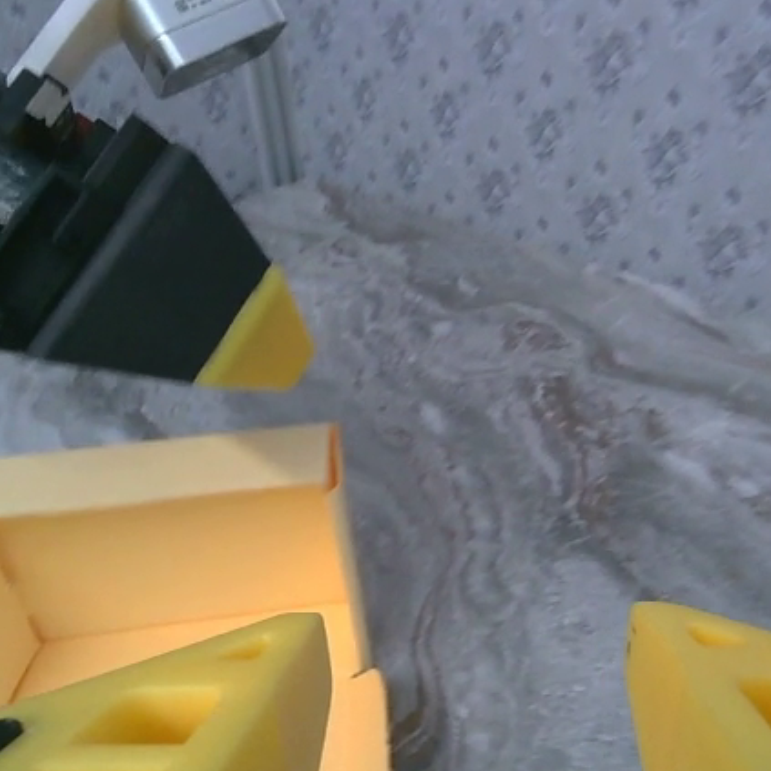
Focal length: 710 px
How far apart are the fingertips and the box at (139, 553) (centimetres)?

23.3 cm.

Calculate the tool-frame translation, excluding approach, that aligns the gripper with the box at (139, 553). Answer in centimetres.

Left 13.2 cm and down 11.3 cm.

